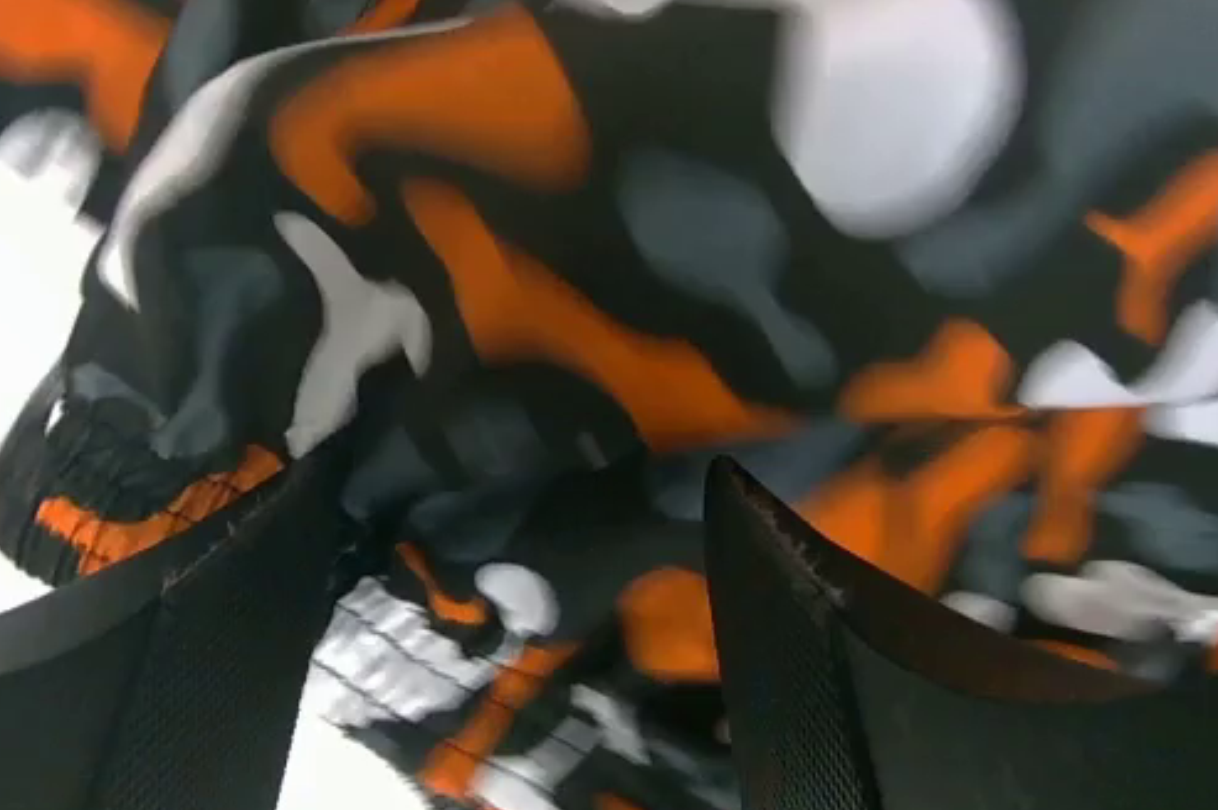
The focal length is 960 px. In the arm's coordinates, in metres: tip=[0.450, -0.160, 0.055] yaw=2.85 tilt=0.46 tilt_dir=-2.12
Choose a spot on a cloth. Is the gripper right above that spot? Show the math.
Cloth: at (562, 132)
Going straight down, the gripper lands at: (521, 469)
Error right in the picture ≈ 0.004 m
Error up in the picture ≈ 0.055 m
Picture right, in the arm's axes = (cos(yaw), sin(yaw)) = (cos(2.85), sin(2.85)) = (-0.958, 0.287)
Picture up, in the arm's axes = (-sin(yaw), cos(yaw)) = (-0.287, -0.958)
Move = error right · picture right + error up · picture up = 0.004 · (-0.958, 0.287) + 0.055 · (-0.287, -0.958) = (-0.020, -0.052) m
Goal = tip + move = (0.450, -0.160) + (-0.020, -0.052) = (0.430, -0.212) m
Distance to move = √((-0.020)² + (-0.052)²) = 0.056 m
Lined up (within 0.02 m)? 0.056 ≥ 0.02, so no
